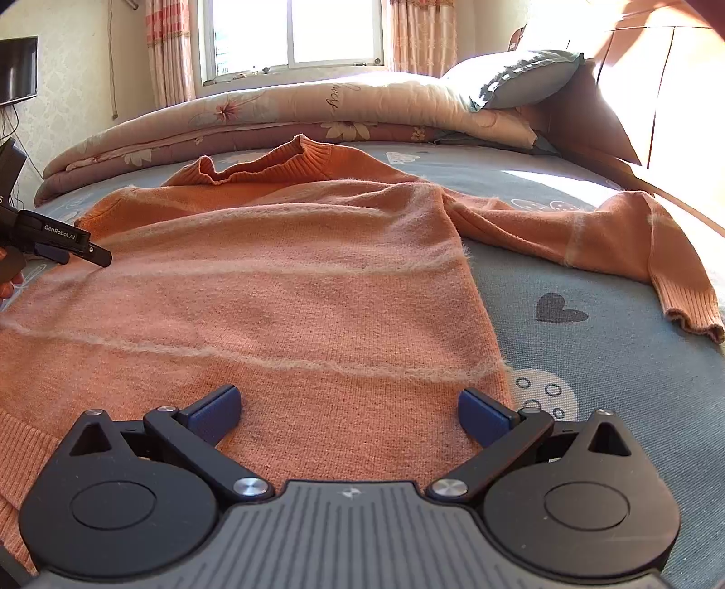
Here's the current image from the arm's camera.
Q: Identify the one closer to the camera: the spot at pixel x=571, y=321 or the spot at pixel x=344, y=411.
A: The spot at pixel x=344, y=411
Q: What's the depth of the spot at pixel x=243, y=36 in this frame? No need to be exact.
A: 1914 millimeters
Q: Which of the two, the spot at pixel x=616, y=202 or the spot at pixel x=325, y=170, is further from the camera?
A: The spot at pixel x=325, y=170
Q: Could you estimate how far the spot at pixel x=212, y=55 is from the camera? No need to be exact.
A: 1970 millimeters
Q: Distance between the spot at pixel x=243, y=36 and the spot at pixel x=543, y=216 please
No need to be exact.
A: 2854 millimeters
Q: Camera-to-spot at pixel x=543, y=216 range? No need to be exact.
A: 266 millimeters
